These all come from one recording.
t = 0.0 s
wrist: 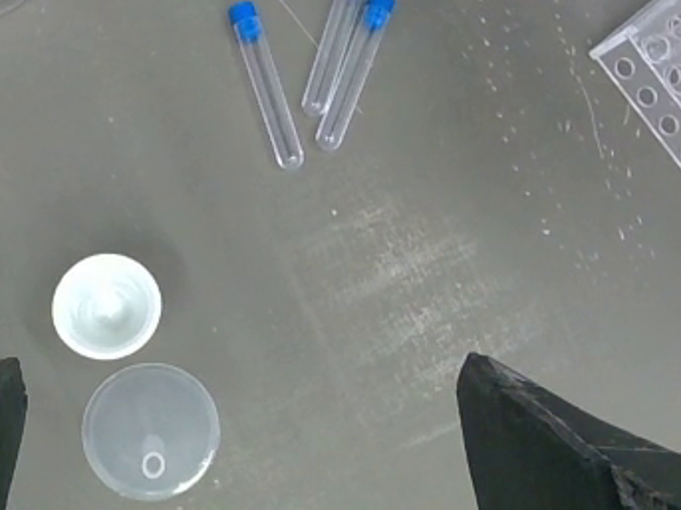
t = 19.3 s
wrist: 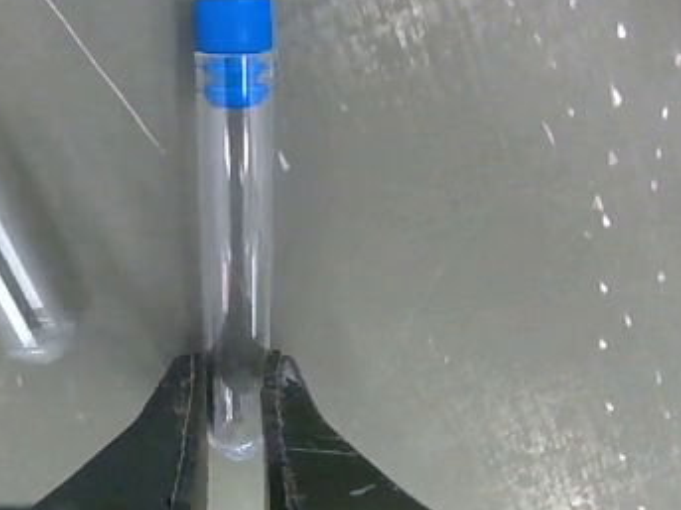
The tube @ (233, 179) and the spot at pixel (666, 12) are 8.5 centimeters apart.
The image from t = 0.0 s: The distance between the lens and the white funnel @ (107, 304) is 33.0 centimeters.
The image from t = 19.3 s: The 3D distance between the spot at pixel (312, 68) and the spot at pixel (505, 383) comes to 7.8 centimeters.
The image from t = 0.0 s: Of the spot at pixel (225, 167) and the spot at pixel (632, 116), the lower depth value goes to the spot at pixel (225, 167).
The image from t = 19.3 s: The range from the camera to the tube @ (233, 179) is 13.3 centimeters.
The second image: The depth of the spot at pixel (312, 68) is 13.7 centimeters.
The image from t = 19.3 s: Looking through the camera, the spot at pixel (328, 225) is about 14.7 centimeters away.
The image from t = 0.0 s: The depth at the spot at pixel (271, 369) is 37.3 centimeters.
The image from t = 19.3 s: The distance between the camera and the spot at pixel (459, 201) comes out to 15.2 centimeters.
